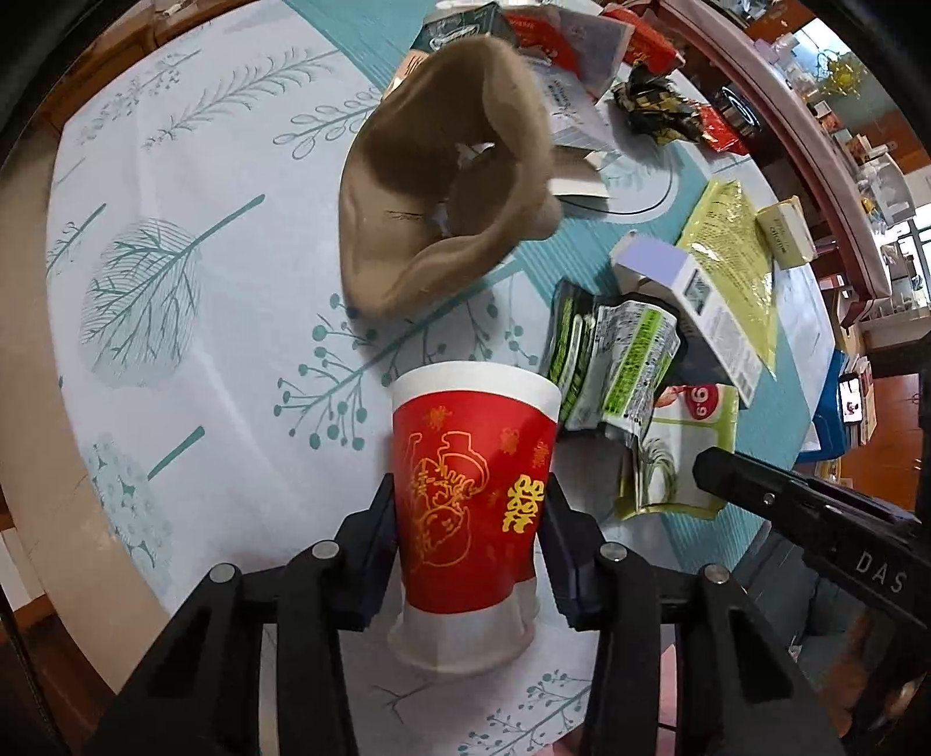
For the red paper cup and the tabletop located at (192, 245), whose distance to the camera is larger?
The tabletop
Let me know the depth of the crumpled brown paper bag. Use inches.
5.4 inches
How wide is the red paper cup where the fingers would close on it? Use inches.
1.5 inches
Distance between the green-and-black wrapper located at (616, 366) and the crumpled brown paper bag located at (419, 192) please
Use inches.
4.4 inches
